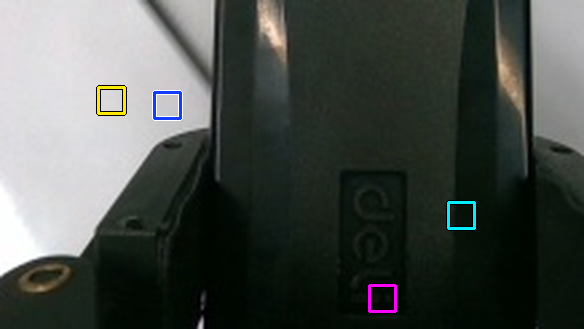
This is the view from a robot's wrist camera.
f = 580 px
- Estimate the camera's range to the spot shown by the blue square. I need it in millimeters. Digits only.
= 185
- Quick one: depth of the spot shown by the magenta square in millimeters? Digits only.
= 74
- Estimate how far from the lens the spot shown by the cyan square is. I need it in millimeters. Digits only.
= 75
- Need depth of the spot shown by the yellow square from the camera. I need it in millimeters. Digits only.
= 187
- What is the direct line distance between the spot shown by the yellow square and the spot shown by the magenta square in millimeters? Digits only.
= 138
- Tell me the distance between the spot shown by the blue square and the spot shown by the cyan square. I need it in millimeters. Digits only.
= 129
